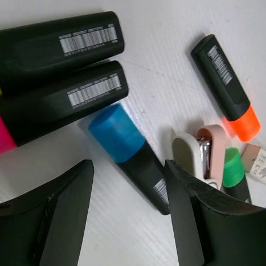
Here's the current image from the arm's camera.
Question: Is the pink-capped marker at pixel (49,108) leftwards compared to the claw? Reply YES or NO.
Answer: YES

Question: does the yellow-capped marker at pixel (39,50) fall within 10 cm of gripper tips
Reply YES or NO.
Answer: YES

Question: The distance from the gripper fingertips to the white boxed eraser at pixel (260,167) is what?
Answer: Right now, the white boxed eraser at pixel (260,167) is 16 cm from the gripper tips.

